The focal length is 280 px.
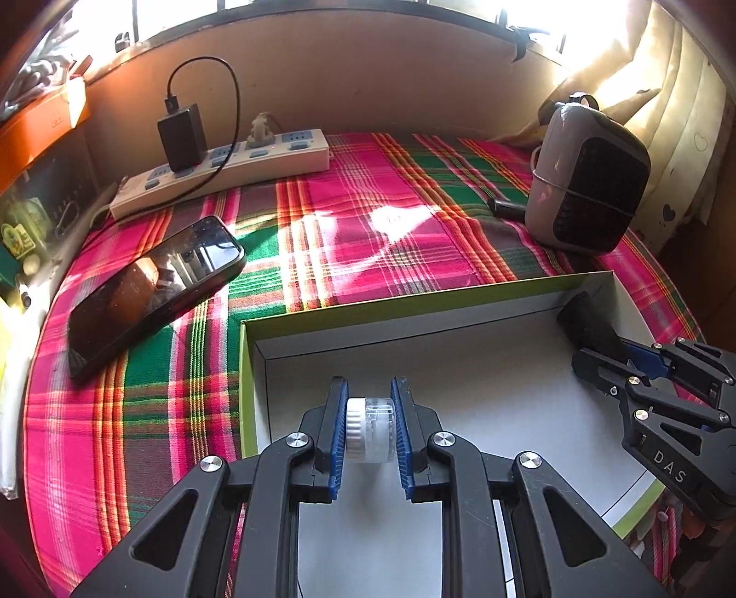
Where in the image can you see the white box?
(460, 354)

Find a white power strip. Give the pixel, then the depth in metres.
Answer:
(262, 165), 0.234 metres

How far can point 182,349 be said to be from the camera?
13.8cm

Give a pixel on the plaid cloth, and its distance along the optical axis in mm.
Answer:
[368,221], 210 mm

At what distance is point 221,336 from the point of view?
5.71 inches

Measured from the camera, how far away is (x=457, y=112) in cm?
35.2

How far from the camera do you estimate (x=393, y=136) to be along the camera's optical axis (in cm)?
34.0

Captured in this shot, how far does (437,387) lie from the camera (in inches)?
5.28

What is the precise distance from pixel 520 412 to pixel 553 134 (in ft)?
0.640

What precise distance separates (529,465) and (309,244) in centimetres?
17.8

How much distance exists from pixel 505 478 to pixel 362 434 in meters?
0.051

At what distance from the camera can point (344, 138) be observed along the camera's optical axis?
0.323 metres

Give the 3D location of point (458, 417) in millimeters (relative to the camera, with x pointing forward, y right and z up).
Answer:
(126, 44, -51)

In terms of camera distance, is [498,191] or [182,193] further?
[498,191]

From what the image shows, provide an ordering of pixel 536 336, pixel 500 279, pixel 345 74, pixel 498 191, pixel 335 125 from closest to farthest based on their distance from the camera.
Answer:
pixel 536 336 < pixel 500 279 < pixel 498 191 < pixel 345 74 < pixel 335 125

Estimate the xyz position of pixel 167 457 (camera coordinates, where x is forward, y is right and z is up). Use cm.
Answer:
(10.3, -10.1, -7.3)

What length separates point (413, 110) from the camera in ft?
1.139

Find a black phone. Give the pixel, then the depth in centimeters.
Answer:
[156,290], 14.9 centimeters

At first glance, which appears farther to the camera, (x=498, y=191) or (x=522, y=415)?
(x=498, y=191)

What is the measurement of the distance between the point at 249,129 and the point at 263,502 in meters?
0.433

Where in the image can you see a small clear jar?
[370, 428]

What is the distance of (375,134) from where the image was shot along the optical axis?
340mm
